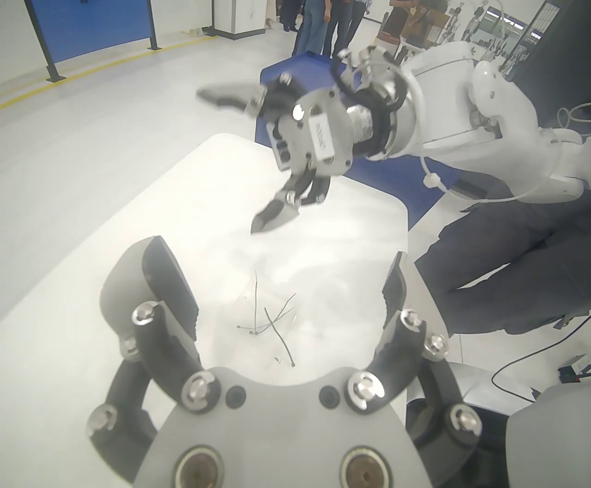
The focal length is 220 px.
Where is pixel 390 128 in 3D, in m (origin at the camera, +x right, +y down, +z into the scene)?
(0.096, -0.107, 0.201)

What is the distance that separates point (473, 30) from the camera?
310.9 cm

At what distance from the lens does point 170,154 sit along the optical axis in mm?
1594

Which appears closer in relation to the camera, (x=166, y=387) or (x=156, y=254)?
(x=166, y=387)

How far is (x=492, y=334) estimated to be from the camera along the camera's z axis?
118.3 cm

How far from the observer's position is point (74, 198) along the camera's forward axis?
1.228 metres

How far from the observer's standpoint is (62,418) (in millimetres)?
240

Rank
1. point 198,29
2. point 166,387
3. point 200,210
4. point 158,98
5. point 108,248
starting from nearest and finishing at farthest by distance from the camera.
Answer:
1. point 166,387
2. point 108,248
3. point 200,210
4. point 158,98
5. point 198,29

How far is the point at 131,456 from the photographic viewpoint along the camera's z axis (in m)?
0.055

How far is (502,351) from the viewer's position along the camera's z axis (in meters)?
1.126

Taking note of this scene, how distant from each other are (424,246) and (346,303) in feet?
4.457

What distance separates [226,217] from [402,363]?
0.443 metres

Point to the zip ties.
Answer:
[269, 320]

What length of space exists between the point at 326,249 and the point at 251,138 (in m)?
1.723

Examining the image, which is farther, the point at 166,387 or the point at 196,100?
the point at 196,100

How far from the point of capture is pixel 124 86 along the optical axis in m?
2.068

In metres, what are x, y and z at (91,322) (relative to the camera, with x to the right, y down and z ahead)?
(-0.288, 0.115, 0.309)

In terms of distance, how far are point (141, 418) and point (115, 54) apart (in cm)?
394.1
